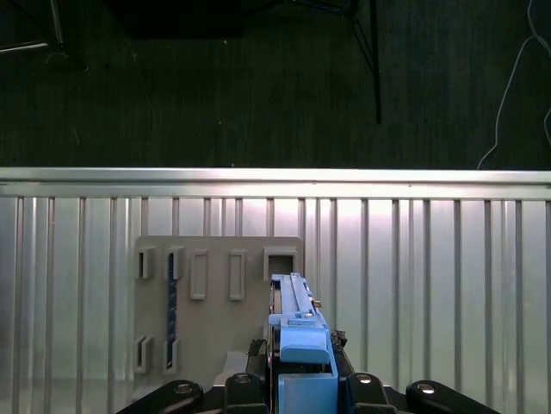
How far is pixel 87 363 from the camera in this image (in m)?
0.421

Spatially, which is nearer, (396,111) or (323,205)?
(323,205)

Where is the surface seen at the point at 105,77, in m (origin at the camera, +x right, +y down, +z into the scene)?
(-0.633, -0.496, 1.253)

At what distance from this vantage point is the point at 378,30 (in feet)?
4.157

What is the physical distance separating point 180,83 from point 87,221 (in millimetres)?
966

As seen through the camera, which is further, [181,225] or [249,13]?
[249,13]

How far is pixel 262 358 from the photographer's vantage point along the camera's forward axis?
0.133 metres

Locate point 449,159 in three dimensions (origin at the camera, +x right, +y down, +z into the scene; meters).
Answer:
(0.644, -0.188, 1.252)

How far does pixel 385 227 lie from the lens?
43.0 centimetres

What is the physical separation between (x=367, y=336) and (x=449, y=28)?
1.320 metres

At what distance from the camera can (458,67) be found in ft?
4.164

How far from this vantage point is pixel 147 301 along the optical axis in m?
0.415

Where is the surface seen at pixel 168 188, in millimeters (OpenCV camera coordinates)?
(-135, -28, 427)

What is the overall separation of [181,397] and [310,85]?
127.4cm

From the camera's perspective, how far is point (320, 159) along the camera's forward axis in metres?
1.244

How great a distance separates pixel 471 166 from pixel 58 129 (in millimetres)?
1532

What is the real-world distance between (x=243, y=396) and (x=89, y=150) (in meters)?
1.356

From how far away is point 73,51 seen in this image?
1.226 metres

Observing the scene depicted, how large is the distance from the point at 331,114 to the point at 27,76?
1.136 metres

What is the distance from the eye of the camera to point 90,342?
0.422 metres
